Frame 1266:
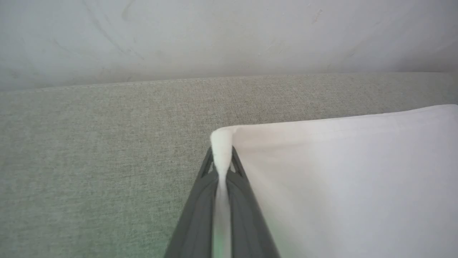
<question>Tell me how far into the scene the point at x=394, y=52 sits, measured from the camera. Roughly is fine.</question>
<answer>30cm.</answer>
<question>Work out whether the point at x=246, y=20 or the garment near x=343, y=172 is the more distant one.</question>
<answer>The point at x=246, y=20.</answer>
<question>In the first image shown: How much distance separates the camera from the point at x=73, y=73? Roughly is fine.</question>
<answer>26cm.</answer>
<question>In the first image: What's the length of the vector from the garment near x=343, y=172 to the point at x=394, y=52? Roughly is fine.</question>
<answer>30cm.</answer>
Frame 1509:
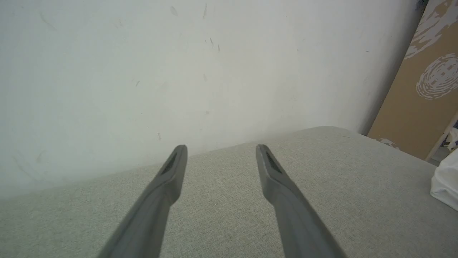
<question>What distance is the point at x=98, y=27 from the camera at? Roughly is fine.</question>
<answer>30cm.</answer>
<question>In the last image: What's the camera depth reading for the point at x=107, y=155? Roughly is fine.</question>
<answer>38cm.</answer>
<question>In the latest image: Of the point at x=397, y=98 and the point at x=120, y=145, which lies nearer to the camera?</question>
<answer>The point at x=120, y=145.</answer>
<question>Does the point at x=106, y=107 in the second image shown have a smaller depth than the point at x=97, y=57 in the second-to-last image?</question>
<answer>No.</answer>
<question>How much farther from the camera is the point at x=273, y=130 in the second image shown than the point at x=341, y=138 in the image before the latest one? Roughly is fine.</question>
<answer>43cm.</answer>
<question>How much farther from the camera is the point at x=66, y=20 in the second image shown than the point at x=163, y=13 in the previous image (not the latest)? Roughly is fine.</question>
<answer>8cm.</answer>
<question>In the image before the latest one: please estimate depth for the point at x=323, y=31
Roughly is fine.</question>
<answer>24cm.</answer>
